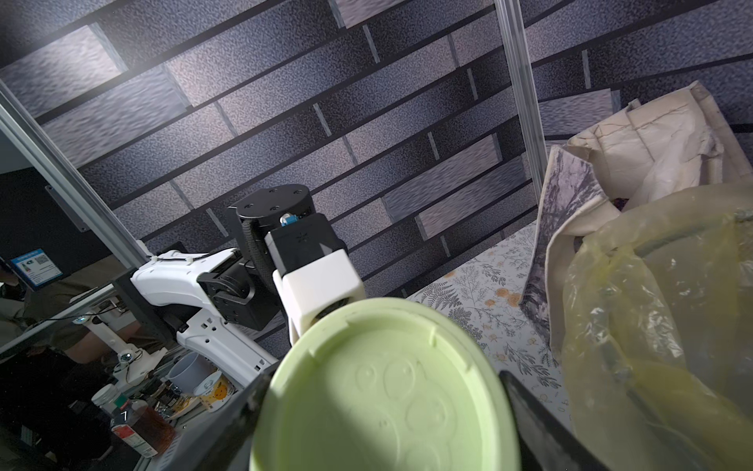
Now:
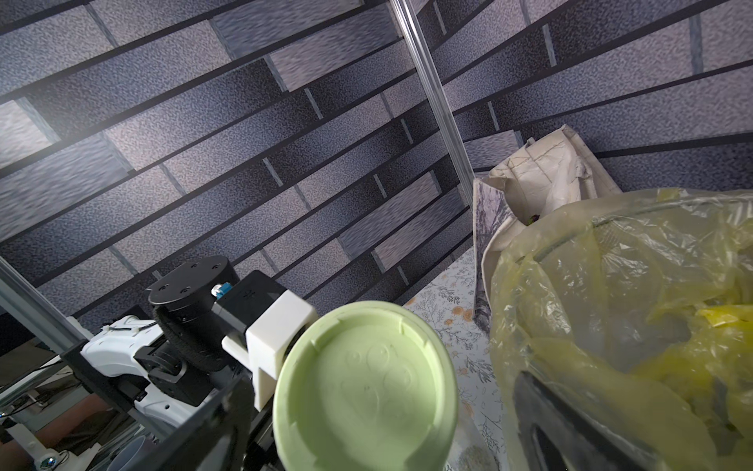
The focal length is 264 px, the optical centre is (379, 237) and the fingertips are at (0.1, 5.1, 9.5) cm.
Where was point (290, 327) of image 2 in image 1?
[328, 294]
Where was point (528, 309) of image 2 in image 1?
[622, 317]
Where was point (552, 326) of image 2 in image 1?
[651, 343]
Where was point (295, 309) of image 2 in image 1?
[340, 273]
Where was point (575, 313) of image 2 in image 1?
[686, 333]
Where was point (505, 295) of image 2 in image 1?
[591, 294]
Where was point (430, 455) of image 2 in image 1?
out of view
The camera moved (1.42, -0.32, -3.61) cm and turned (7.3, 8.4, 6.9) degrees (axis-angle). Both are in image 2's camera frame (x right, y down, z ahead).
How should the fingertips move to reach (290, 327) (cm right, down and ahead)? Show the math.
Match in image 1: (328, 294)
Lens distortion: small, but non-square pixels can throw off triangulation
Depth ≈ 12.9 cm
Right of the camera ≈ -4.4 cm
Down from the camera ≈ 4.1 cm
Offset = (right, down, depth) − fingertips = (-4.4, 4.1, 12.9) − (0.1, 5.1, 9.5) = (-4.5, -1.0, 3.4) cm
If I closed now, would that point be between the fingertips? no
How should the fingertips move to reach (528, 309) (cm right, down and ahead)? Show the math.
Match in image 1: (622, 317)
Lens distortion: small
Without the rotation = (622, 317) rotated by (-7.3, -8.4, -6.9) degrees = (575, 318)
Parallax in x = 575 − 528 = 47 px
Pixels from centre = 575 − 379 = 196 px
Depth = (focal length × move right − pixels from centre × move ahead) ÷ parallax = (264 × 1.42 − 196 × (-3.61)) ÷ 47 = (374.88 − (-707.56)) ÷ 47 = 1082.44 ÷ 47 = 23.0 cm
Right of the camera ≈ 13.0 cm
Down from the camera ≈ 5.9 cm
Offset = (right, down, depth) − fingertips = (13.0, 5.9, 23.0) − (0.1, 5.1, 9.5) = (12.9, 0.8, 13.5) cm
If I closed now, would that point be between the fingertips? no
